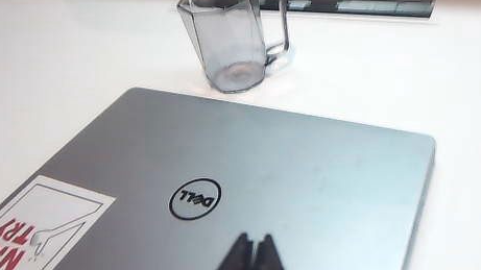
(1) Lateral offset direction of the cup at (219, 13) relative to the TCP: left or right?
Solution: left
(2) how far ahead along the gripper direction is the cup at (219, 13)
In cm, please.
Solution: 34.9 cm
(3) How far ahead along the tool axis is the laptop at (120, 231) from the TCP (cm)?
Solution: 17.1 cm
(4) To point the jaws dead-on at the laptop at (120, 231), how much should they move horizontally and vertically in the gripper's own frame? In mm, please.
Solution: 127 mm to the left / 203 mm down
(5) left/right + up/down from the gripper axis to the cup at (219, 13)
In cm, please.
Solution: 7.6 cm to the left / 10.8 cm down
